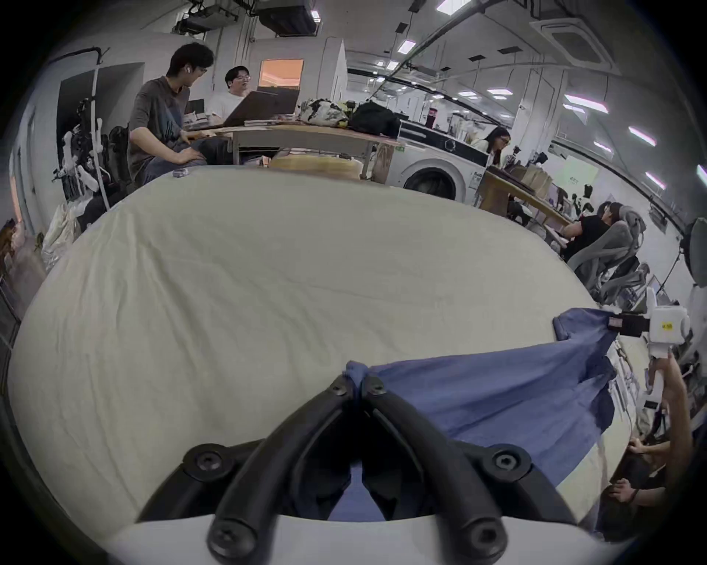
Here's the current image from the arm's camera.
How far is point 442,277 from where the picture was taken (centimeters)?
37.5 cm
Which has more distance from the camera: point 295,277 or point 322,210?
point 322,210
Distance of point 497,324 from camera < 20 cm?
nope
